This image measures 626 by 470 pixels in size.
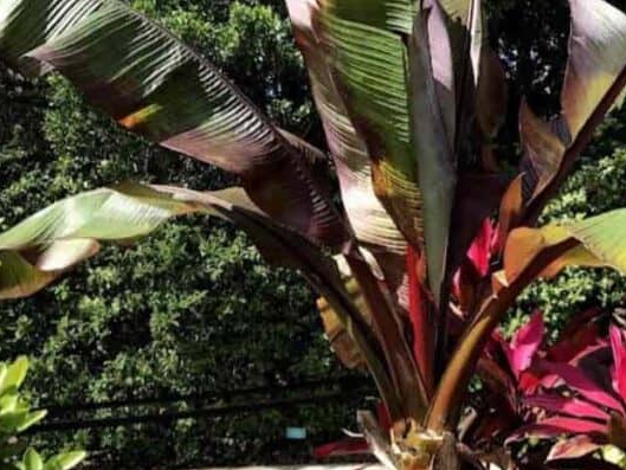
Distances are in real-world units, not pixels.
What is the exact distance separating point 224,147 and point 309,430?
492 centimetres

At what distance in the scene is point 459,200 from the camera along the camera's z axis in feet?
8.73

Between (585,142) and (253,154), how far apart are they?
112 centimetres

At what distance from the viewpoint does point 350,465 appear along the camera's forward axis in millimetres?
7151

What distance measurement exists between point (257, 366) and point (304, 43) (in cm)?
476

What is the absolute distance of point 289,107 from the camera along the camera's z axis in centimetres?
694

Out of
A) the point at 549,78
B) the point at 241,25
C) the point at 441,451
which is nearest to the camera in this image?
the point at 441,451

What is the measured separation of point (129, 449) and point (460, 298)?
500 cm

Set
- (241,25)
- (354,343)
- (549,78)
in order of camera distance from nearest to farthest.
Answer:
(354,343)
(241,25)
(549,78)

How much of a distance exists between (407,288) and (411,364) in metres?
0.28

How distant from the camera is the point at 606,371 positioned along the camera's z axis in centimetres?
259

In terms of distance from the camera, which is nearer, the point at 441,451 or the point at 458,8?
the point at 441,451

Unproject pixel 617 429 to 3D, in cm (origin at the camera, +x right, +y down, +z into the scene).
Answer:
(82, 53, 218)

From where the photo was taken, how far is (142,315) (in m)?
7.27

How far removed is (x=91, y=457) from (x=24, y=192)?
2335 mm

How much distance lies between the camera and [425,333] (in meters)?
2.69

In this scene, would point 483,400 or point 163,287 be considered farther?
point 163,287

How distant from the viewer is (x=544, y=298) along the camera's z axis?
6.83m

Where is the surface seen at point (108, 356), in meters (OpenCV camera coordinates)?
(-1.74, 1.04, 7.27)

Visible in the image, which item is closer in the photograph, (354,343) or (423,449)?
(423,449)

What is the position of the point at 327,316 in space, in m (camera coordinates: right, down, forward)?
(0.06, 0.33, 3.34)

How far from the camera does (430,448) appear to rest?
2501mm

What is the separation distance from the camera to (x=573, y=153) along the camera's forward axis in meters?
2.71
